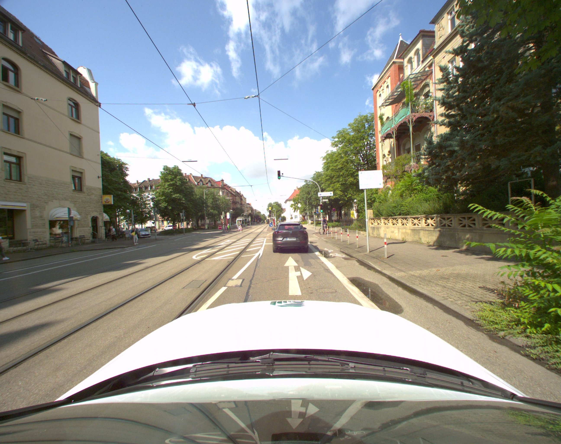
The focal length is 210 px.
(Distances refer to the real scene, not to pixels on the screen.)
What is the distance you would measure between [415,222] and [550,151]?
5.19 metres

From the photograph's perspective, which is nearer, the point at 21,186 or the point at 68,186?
the point at 21,186

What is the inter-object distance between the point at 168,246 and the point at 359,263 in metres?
14.8

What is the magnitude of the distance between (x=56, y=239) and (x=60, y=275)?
51.4 feet

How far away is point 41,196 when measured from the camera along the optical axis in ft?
56.7

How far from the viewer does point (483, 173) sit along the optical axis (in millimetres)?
6491

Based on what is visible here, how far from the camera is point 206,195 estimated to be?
63598 millimetres

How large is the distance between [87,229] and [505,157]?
3016cm

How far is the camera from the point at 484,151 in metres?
6.37

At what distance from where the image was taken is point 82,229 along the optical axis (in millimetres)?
20753

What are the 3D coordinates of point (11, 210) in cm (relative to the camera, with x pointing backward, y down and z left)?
(-1584, -77, 2057)

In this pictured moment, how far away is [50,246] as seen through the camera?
1768cm

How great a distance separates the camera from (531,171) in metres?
7.31

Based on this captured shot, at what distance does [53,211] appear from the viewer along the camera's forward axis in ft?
58.8

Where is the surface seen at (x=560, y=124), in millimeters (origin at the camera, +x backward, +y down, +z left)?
(-2489, -1130, -3269)

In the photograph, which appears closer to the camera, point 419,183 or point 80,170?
point 419,183

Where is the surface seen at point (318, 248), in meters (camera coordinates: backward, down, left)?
(-11.79, 1.52, -1.93)

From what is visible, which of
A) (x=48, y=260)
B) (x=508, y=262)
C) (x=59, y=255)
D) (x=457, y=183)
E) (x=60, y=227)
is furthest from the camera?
(x=60, y=227)

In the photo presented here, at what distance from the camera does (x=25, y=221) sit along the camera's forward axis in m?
16.1

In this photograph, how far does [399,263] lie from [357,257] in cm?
192

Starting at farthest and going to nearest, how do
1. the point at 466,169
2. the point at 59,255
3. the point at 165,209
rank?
the point at 165,209 > the point at 59,255 > the point at 466,169

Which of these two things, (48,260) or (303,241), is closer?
(303,241)

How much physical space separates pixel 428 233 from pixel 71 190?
94.7 ft
